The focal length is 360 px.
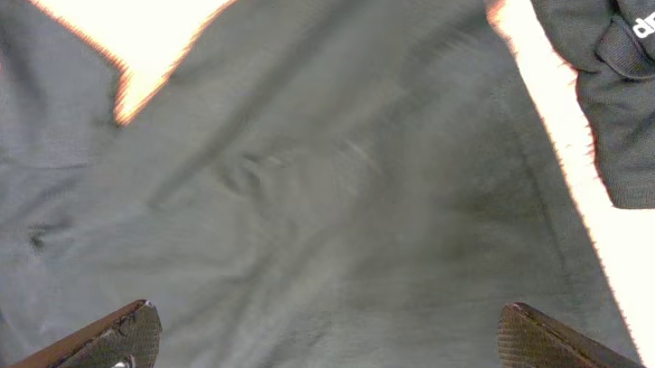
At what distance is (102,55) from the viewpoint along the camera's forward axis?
0.303 m

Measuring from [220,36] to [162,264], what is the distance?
0.197m

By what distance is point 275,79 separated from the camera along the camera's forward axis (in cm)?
25.8

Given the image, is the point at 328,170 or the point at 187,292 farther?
the point at 187,292

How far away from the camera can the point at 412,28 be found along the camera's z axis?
224mm

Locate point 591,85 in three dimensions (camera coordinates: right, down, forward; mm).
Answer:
(141, -53, 193)

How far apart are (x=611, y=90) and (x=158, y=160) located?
31.2cm

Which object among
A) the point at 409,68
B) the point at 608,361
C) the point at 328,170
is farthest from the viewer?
the point at 328,170

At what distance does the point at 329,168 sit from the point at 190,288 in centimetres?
16.5

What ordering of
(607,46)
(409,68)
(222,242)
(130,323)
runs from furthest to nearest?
(222,242)
(409,68)
(607,46)
(130,323)

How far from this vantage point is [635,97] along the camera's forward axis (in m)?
0.185

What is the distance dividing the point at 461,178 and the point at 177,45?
23.0 centimetres

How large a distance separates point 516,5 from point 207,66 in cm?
20.9

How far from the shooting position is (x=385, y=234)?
0.817 ft

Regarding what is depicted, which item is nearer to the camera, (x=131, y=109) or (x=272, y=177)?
(x=272, y=177)

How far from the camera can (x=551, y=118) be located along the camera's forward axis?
207 millimetres

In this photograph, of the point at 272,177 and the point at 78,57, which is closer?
the point at 272,177

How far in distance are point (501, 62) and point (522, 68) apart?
0.040 ft

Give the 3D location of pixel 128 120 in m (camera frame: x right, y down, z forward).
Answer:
(-0.168, -0.054, 0.305)

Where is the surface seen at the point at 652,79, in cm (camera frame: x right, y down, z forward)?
(16.2, -5.2, 18.0)

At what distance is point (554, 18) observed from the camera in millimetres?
193

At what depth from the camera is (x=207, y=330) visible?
1.024 feet

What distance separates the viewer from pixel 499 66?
0.212 metres
